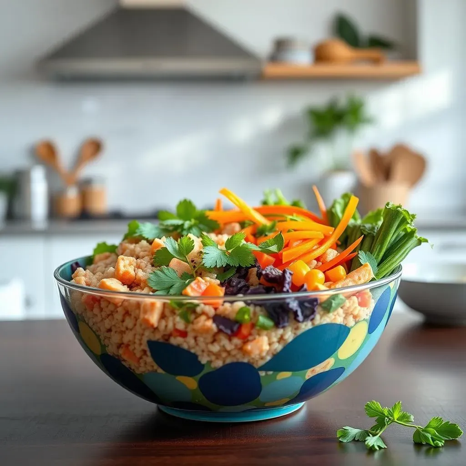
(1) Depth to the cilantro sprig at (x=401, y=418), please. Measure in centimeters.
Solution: around 68.3 centimeters
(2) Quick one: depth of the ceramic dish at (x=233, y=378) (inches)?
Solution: around 26.3 inches
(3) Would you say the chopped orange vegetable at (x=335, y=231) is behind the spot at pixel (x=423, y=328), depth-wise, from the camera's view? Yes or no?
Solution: no
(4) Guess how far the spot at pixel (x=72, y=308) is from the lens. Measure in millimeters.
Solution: around 693 millimeters
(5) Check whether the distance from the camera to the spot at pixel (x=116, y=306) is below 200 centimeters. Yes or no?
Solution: yes
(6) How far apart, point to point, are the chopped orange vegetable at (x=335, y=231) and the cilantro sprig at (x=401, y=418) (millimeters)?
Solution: around 145 millimeters
